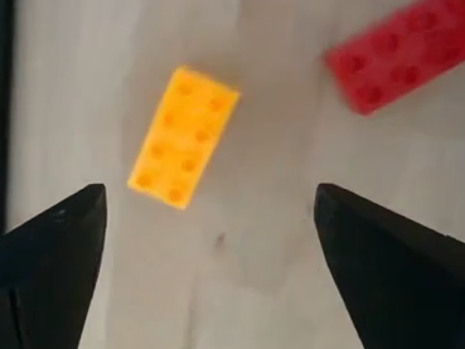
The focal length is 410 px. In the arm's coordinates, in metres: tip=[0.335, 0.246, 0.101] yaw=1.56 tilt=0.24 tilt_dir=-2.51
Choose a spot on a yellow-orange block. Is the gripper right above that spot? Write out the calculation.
Yellow-orange block: pixel (183, 136)
Where the gripper would land: (226, 143)
Error right in the image ≈ -0.019 m
Error up in the image ≈ 0.006 m
Image right, in the arm's axes = (cos(yaw), sin(yaw)) = (cos(1.56), sin(1.56)) = (0.011, 1.000)
Image up, in the arm's axes = (-sin(yaw), cos(yaw)) = (-1.000, 0.011)
Move = error right × image right + error up × image up = -0.019 × (0.011, 1.000) + 0.006 × (-1.000, 0.011) = (-0.006, -0.019) m
Target = tip + move = (0.335, 0.246) + (-0.006, -0.019) = (0.329, 0.227) m
Length of the move = √((-0.006)² + (-0.019)²) = 0.01992 m
Lined up (within 0.02 m)? 0.01992 < 0.02, so yes
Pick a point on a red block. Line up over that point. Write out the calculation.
Red block: pixel (411, 29)
Where the gripper would land: (226, 143)
Error right in the image ≈ 0.076 m
Error up in the image ≈ 0.053 m
Image right, in the arm's axes = (cos(yaw), sin(yaw)) = (cos(1.56), sin(1.56)) = (0.011, 1.000)
Image up, in the arm's axes = (-sin(yaw), cos(yaw)) = (-1.000, 0.011)
Move = error right × image right + error up × image up = 0.076 × (0.011, 1.000) + 0.053 × (-1.000, 0.011) = (-0.052, 0.077) m
Target = tip + move = (0.335, 0.246) + (-0.052, 0.077) = (0.283, 0.323) m
Length of the move = √((-0.052)² + 0.077²) = 0.093 m
Already lined up (within 0.02 m)? 0.093 ≥ 0.02, so no
